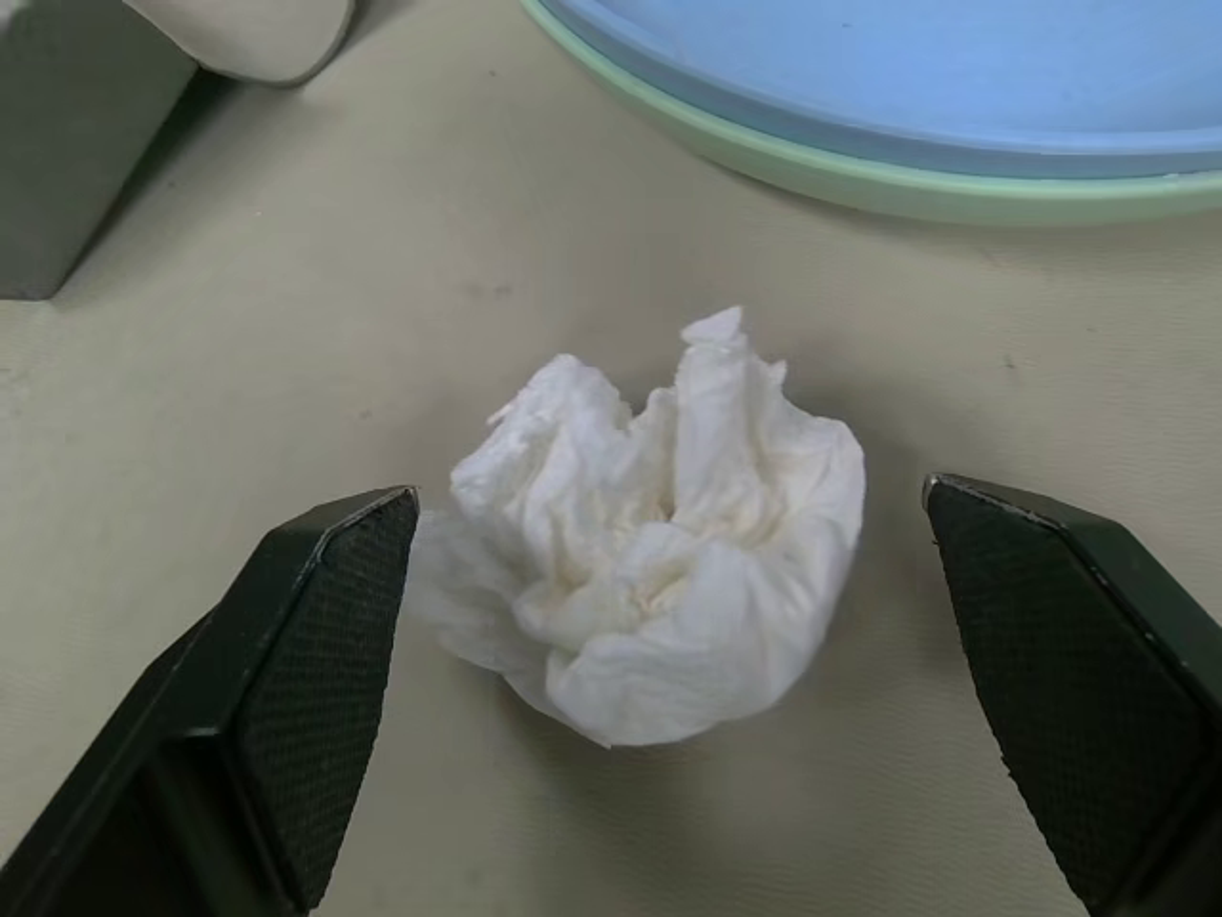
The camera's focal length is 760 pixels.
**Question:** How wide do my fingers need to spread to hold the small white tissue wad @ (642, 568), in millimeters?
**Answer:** Approx. 49 mm.

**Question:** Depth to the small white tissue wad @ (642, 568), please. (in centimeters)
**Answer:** Approx. 8.2 cm.

